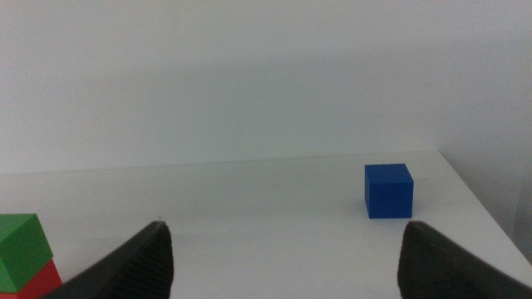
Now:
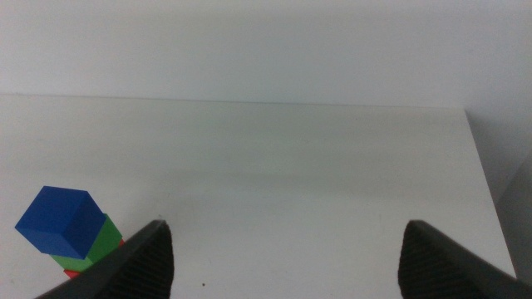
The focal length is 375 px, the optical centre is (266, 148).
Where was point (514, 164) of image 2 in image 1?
[508, 214]
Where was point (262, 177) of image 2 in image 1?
[231, 214]
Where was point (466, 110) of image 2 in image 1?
[440, 151]
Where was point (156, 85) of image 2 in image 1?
[125, 152]
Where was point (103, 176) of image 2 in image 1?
[48, 225]
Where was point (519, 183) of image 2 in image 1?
[520, 234]
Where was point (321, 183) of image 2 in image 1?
[297, 214]
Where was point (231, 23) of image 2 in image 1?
[200, 76]
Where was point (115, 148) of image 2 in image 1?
[69, 202]
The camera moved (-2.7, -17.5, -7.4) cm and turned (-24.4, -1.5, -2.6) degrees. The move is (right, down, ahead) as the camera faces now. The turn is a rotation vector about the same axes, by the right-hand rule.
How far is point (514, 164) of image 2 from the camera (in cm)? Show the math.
Match in image 1: (508, 214)
Lens distortion: small
With the camera's turn undone = (508, 214) rotated by (24.4, 1.5, 2.6) degrees = (525, 63)
Shift in y = 63 - 164 = -101 px
Pixels from centre = 63 - 148 = -85 px
Depth = (focal length * move down - pixels from centre * move ahead) / shift = (375 * (-17.5) - (-85) * (-7.4)) / (-101) = (-6562.5 - 629) / (-101) = -7191.5 / (-101) = 71.2 cm
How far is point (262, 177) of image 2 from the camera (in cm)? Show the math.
Match in image 1: (231, 214)
Lens distortion: small
With the camera's turn undone = (231, 214) rotated by (24.4, 1.5, 2.6) degrees = (241, 50)
Shift in y = 50 - 177 = -127 px
Pixels from centre = 50 - 148 = -98 px
Depth = (focal length * move down - pixels from centre * move ahead) / shift = (375 * (-17.5) - (-98) * (-7.4)) / (-127) = (-6562.5 - 725.2) / (-127) = -7287.7 / (-127) = 57.4 cm
